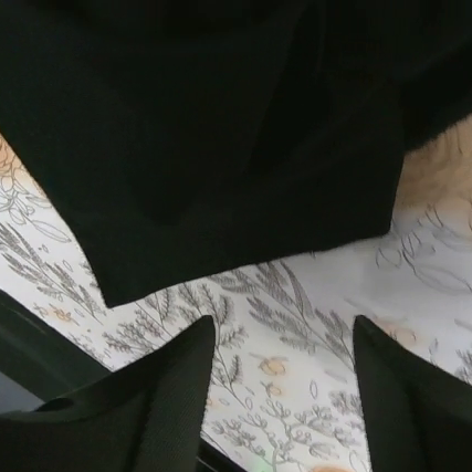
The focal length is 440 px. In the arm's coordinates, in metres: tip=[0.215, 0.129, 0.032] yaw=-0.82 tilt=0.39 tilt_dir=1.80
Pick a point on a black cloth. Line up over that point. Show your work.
Black cloth: pixel (203, 137)
Spot straight below the gripper: (303, 284)
Offset right in the picture ≈ -0.028 m
Offset up in the picture ≈ 0.060 m
Picture right, in the arm's axes = (cos(yaw), sin(yaw)) = (cos(-0.82), sin(-0.82)) = (0.682, -0.731)
Picture up, in the arm's axes = (-sin(yaw), cos(yaw)) = (0.731, 0.682)
Move = offset right × picture right + offset up × picture up = -0.028 × (0.682, -0.731) + 0.060 × (0.731, 0.682) = (0.025, 0.061) m
Target = tip + move = (0.215, 0.129) + (0.025, 0.061) = (0.240, 0.190) m
Length of the move = √(0.025² + 0.061²) = 0.066 m
Lined up to begin with (within 0.02 m)? 0.066 ≥ 0.02, so no
